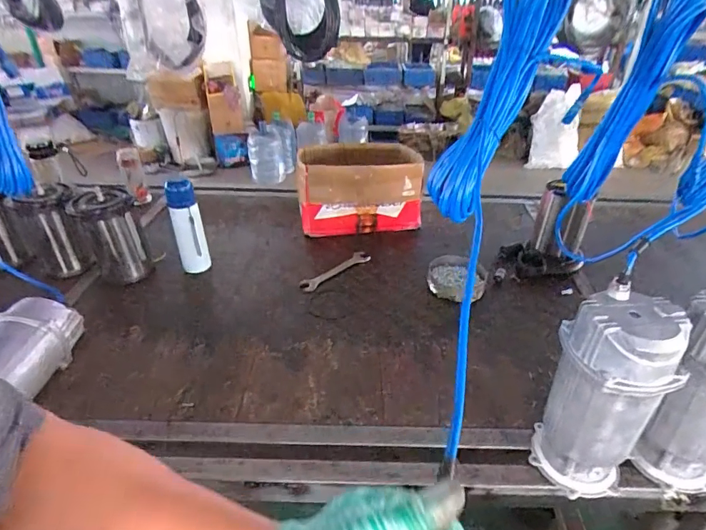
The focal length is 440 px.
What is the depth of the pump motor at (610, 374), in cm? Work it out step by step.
Opposite edges: (664, 298), (541, 474)
Actual size: about 29.9 cm
Apparent size = sqrt((664 - 541)^2 + (474 - 298)^2) = 215 px
Distance from the camera = focal length * actual size / apparent size = 440 * 29.9 / 215 = 61.2 cm
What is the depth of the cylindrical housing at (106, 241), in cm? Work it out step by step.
Opposite edges: (90, 190), (140, 280)
Actual size: about 25.0 cm
Apparent size = sqrt((140 - 90)^2 + (280 - 190)^2) = 103 px
Distance from the camera = focal length * actual size / apparent size = 440 * 25.0 / 103 = 106.8 cm
